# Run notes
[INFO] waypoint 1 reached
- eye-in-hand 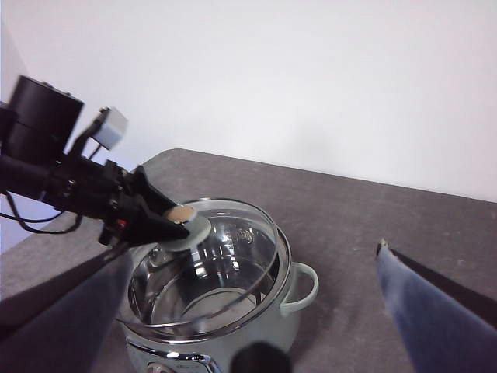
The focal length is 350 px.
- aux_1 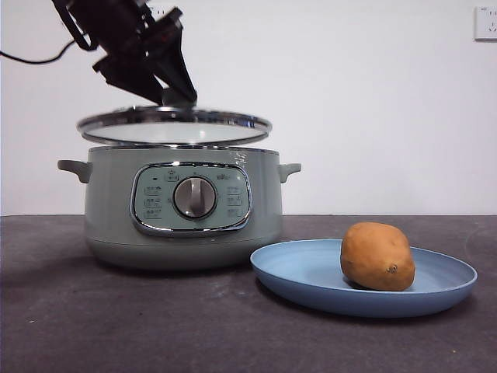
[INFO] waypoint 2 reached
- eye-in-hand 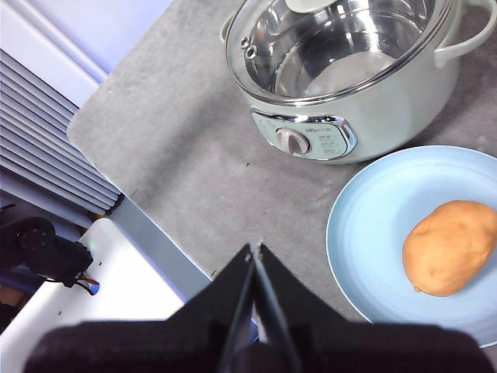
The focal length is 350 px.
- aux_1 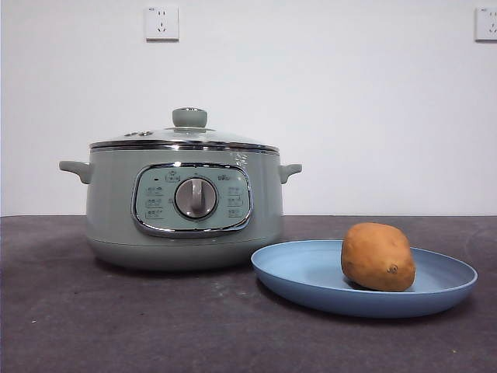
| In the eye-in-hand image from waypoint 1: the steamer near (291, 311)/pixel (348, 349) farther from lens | Pixel (348, 349). |
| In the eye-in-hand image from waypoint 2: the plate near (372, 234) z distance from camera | 14.8 in. |
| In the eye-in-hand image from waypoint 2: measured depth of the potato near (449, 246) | 11.4 in. |
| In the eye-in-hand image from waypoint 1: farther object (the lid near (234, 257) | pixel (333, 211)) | Pixel (333, 211). |
